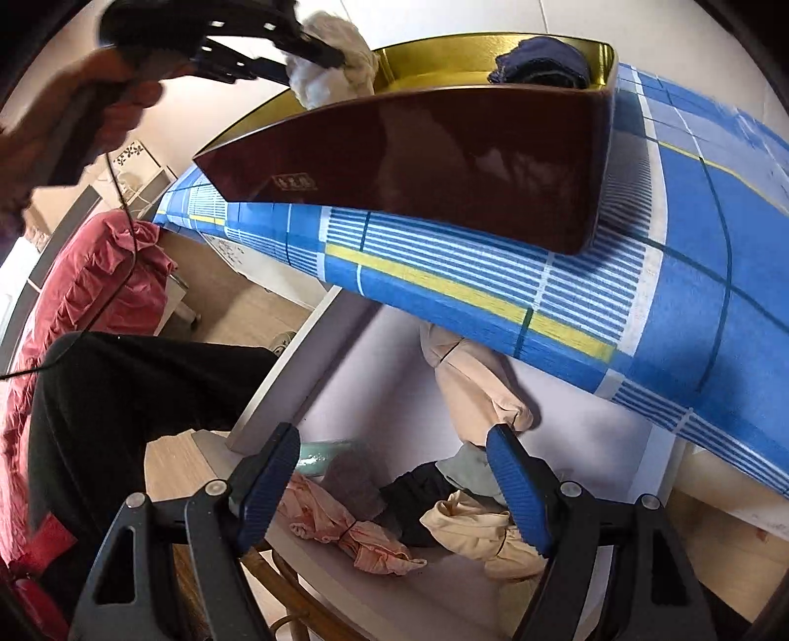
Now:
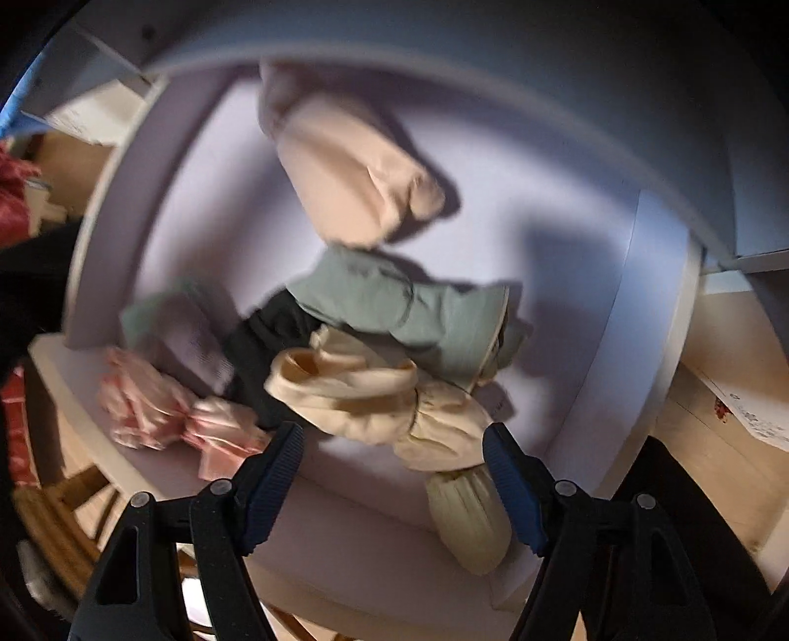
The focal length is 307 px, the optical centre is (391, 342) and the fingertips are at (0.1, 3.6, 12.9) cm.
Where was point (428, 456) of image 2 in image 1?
[506, 568]
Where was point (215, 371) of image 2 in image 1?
[373, 505]
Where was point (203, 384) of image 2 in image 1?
[362, 512]
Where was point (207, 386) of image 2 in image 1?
[365, 514]
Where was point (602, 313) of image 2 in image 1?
[625, 484]
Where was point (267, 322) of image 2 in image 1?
[419, 482]
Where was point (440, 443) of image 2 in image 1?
[515, 560]
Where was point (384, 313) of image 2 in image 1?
[493, 486]
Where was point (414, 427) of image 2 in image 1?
[501, 550]
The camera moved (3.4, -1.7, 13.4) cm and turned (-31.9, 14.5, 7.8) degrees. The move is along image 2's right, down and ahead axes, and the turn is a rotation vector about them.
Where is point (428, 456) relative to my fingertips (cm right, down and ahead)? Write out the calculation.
Same point in image 1: (506, 568)
Lens distortion: too large to triangulate
Estimated depth ~ 16.8 cm
Right of the camera ~ 2.2 cm
Down from the camera ~ 6.6 cm
Offset = (right, down, depth) - fingertips = (2.2, 6.6, 16.8) - (0.1, 3.6, 12.9) = (2.1, 3.0, 3.9) cm
Is that point where the fingertips would close? no
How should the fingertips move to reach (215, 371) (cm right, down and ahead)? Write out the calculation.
Same point in image 1: (373, 505)
Lens distortion: too large to triangulate
Estimated depth ~ 21.0 cm
Right of the camera ~ -13.7 cm
Down from the camera ~ 2.2 cm
Offset = (right, down, depth) - fingertips = (-13.7, 2.2, 21.0) - (0.1, 3.6, 12.9) = (-13.8, -1.4, 8.1) cm
Is that point where the fingertips would close? no
